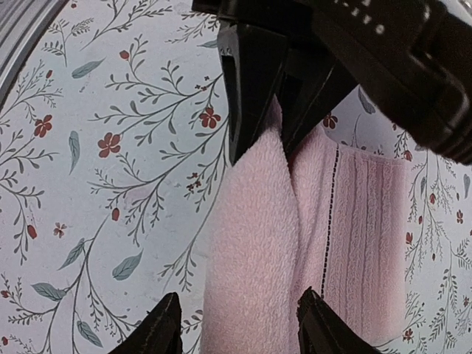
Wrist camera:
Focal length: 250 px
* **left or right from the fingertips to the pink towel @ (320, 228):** right
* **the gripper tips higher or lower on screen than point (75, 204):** lower
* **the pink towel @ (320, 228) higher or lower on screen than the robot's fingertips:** higher
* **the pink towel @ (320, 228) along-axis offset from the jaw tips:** 0.071 m
